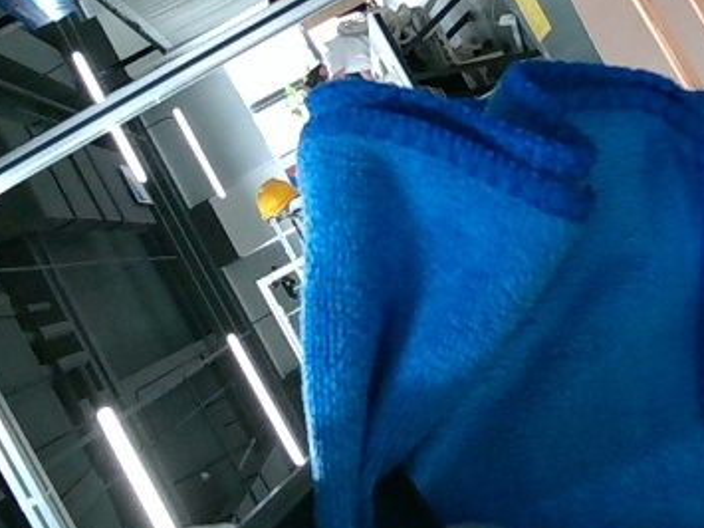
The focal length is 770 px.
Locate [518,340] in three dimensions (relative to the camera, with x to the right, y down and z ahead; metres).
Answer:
(0.030, 0.013, 0.136)

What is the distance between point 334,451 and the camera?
129 millimetres

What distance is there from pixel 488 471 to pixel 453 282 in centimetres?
3.6

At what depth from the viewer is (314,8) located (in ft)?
3.880

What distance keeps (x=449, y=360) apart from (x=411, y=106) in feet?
0.141

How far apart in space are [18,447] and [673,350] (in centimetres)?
134.5

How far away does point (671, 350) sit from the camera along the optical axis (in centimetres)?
14.0

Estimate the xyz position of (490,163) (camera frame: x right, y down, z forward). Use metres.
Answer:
(0.022, -0.016, 0.122)

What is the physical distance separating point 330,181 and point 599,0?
110.8cm

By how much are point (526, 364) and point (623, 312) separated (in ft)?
0.067

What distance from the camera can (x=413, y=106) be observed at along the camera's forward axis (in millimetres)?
125

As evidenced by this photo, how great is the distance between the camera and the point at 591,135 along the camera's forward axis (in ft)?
0.448

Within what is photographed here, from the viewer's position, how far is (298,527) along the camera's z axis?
13.3 centimetres

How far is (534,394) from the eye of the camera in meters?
0.139

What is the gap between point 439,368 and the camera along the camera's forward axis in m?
0.131

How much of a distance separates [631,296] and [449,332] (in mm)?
36

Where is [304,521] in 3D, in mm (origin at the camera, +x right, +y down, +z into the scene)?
(-8, 44, 135)

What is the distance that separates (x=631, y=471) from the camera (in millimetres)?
139
